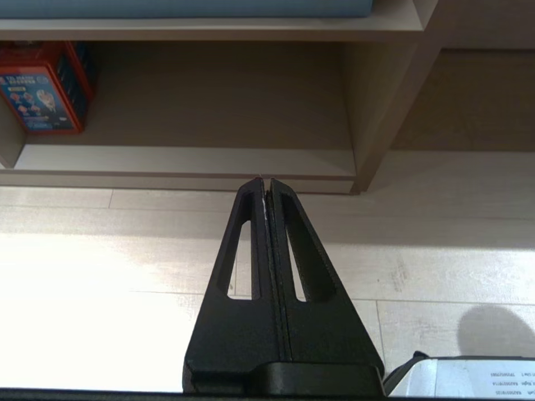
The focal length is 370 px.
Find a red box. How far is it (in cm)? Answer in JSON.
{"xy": [31, 71], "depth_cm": 72.6}
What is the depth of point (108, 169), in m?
0.824
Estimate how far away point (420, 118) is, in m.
0.967
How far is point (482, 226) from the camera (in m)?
0.814
